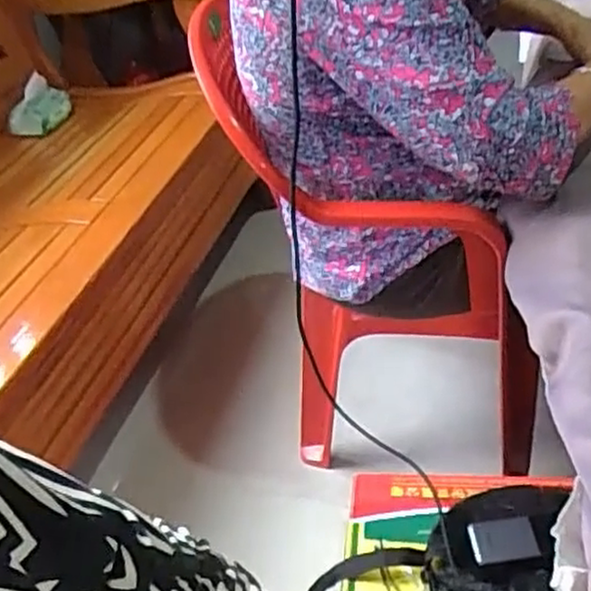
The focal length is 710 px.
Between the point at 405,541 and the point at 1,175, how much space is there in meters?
1.301

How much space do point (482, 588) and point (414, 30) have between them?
641 millimetres

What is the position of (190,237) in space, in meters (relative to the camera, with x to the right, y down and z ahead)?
(-0.223, -0.124, 1.526)

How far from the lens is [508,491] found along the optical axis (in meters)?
0.941

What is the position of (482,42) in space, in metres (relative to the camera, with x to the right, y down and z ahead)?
(0.170, -0.230, 0.631)

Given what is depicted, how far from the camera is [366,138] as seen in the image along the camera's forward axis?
790mm

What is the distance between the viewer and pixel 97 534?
307mm

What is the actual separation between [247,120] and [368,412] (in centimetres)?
63.0

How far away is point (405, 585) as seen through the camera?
864 mm

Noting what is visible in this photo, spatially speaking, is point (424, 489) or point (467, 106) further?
point (424, 489)

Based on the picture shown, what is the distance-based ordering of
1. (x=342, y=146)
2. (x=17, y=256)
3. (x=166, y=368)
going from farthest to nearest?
(x=166, y=368) > (x=17, y=256) > (x=342, y=146)

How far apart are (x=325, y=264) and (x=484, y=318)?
0.213 metres

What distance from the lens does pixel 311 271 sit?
90.4cm

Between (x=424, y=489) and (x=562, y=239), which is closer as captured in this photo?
(x=562, y=239)

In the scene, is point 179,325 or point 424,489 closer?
point 424,489

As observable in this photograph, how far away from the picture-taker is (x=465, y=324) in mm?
908

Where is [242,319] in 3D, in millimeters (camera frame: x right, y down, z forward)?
(-129, 57, 1739)

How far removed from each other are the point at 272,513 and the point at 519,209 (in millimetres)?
670

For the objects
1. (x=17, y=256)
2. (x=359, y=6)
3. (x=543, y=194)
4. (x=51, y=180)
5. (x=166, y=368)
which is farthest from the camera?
(x=166, y=368)

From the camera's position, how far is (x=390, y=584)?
0.867 metres

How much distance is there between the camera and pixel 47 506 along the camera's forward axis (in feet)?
0.965

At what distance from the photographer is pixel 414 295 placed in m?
0.880

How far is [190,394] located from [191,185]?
0.590 meters
